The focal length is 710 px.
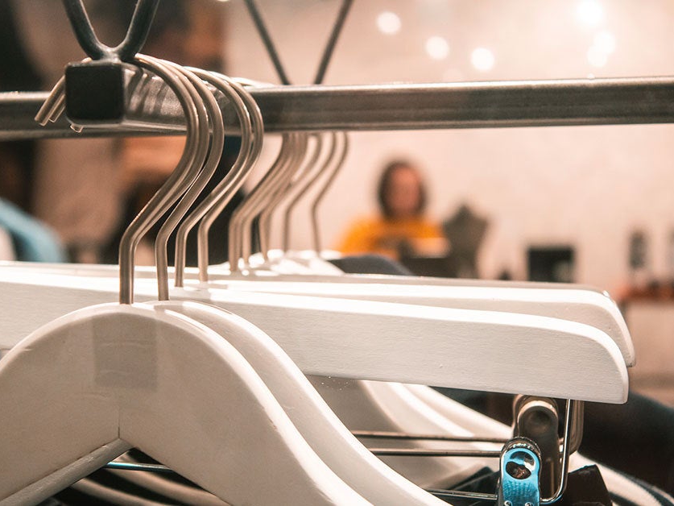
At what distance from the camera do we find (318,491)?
0.31 metres

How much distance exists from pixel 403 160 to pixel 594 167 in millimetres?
868

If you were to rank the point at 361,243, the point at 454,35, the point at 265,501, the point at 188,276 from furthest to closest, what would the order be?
the point at 454,35 → the point at 361,243 → the point at 188,276 → the point at 265,501

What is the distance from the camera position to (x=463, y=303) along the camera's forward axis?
1.46 ft

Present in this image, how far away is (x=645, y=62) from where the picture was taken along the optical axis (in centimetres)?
318

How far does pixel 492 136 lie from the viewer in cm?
326

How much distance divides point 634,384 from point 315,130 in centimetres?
315

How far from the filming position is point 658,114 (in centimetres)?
37

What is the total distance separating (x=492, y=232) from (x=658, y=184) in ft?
2.49

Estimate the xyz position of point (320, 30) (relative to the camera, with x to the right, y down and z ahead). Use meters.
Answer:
(-0.08, -1.03, 3.30)

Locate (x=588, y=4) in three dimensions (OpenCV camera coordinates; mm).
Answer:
(1129, -1116, 3199)

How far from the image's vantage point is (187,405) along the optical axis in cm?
33

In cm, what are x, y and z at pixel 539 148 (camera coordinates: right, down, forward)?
(92, -48, 325)

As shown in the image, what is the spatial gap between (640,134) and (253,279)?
3.09 m

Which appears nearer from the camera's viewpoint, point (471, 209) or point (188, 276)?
point (188, 276)

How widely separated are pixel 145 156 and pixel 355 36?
4.08ft

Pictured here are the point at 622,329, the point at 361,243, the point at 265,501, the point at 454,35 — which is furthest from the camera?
the point at 454,35

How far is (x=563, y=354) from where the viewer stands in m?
0.34

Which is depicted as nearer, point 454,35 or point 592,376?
point 592,376

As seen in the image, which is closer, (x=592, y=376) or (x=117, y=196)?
(x=592, y=376)

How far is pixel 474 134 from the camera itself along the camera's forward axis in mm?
3299

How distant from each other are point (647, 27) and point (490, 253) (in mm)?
1218

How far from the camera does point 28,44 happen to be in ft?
8.13
